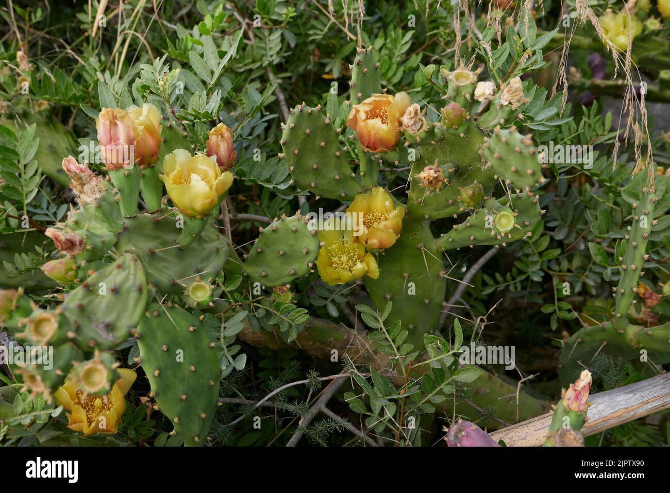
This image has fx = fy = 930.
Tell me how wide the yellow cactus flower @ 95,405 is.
3.0 inches.
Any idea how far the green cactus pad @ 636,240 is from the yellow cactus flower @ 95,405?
24.3 inches.
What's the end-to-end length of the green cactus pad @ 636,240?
7.0 inches.
